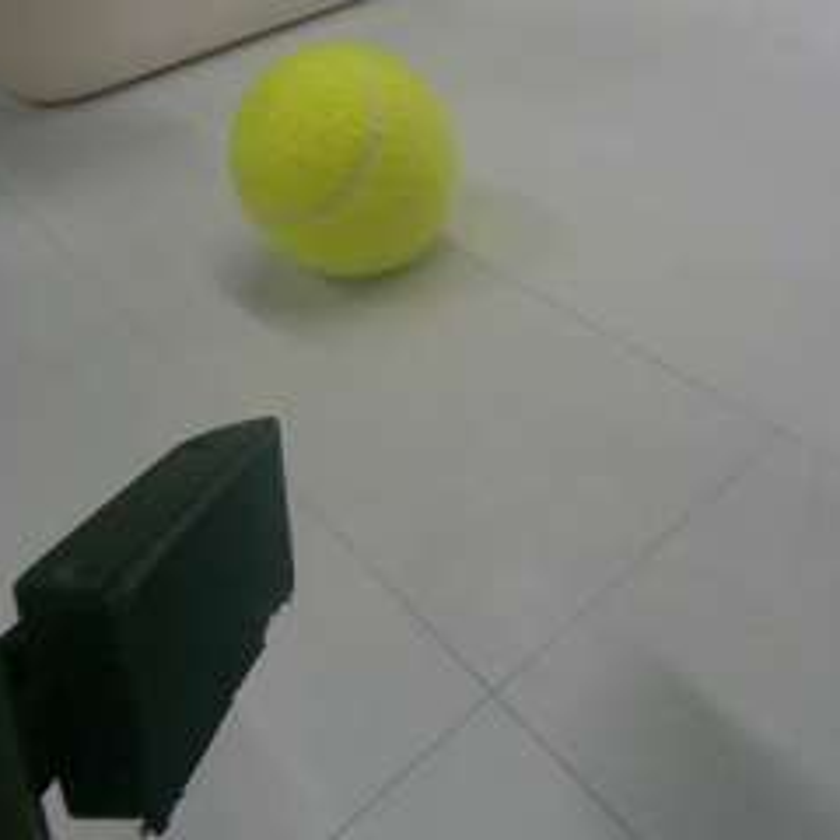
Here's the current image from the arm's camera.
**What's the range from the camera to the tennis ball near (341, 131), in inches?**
7.9

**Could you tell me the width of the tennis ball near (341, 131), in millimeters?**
62

